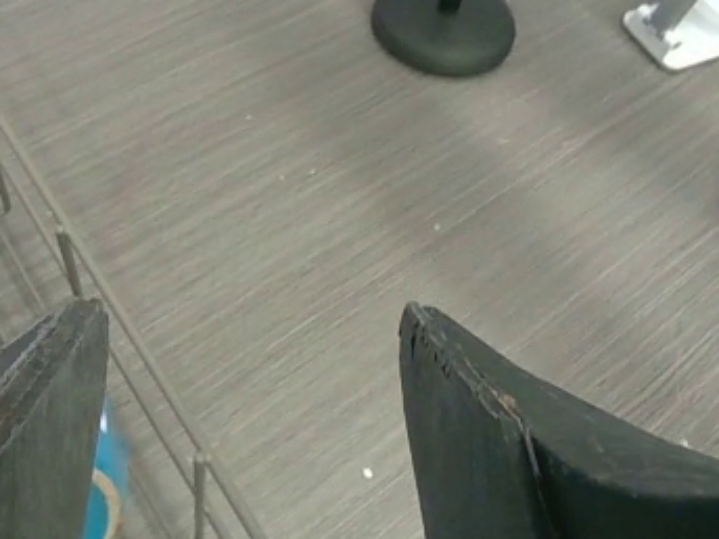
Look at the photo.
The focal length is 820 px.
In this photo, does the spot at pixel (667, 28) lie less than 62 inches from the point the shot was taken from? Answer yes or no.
Yes.

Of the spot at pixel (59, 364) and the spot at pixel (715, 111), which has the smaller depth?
spot at pixel (59, 364)

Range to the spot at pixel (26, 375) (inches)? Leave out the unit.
4

